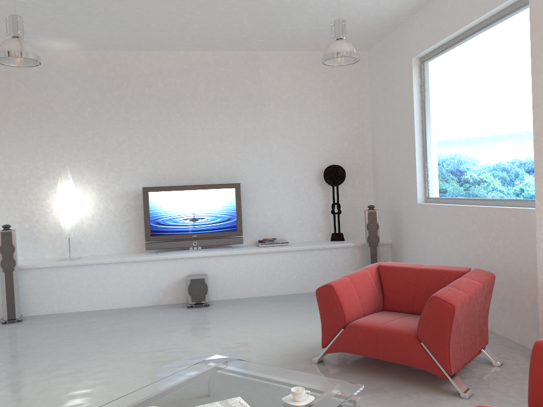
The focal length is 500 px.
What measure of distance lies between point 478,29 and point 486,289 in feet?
8.69

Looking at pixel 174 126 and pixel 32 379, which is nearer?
pixel 32 379

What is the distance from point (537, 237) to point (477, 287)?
0.62m

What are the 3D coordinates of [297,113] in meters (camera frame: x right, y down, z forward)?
(0.39, -1.35, 7.43)

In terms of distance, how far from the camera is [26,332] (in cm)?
550

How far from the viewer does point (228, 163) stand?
7.28m

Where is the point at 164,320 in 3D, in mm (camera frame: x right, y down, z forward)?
(-1241, 1355, 5774)

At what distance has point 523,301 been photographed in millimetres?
4273

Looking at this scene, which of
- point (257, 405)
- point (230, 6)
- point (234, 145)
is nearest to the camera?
point (257, 405)

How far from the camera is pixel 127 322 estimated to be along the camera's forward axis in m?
5.73

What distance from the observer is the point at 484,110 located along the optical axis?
4920 millimetres

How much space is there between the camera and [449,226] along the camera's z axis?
5.43 meters

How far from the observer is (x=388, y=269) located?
4.40 m

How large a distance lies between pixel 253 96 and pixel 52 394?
487cm

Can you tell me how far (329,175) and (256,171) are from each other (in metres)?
1.08

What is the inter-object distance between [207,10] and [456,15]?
268 cm

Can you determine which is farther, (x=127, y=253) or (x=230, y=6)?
(x=127, y=253)

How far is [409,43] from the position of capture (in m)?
6.19

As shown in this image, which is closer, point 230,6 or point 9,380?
point 9,380

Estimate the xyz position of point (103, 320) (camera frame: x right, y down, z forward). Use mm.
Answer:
(-2001, 1386, 5914)

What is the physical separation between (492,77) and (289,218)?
3572 mm

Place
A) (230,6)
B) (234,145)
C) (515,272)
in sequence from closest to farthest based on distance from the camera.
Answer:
1. (515,272)
2. (230,6)
3. (234,145)

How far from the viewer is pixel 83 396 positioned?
3667mm
